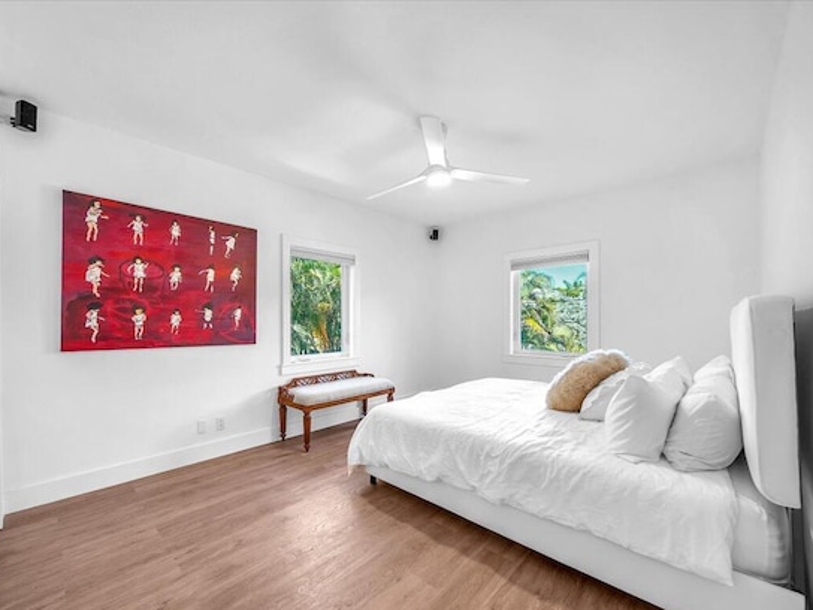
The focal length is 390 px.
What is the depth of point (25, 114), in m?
2.316
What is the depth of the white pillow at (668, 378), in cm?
214.6
